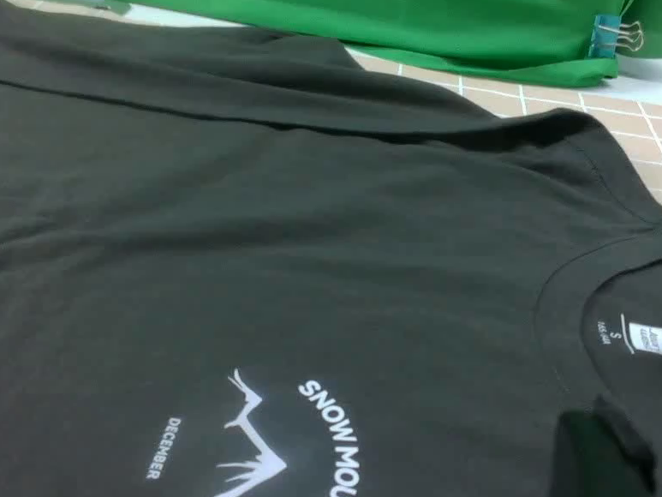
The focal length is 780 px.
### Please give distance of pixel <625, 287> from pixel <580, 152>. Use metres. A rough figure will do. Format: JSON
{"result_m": 0.14}

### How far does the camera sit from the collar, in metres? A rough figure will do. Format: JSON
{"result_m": 0.40}

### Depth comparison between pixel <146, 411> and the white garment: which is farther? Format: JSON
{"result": null}

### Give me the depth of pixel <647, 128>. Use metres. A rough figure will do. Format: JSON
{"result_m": 0.56}

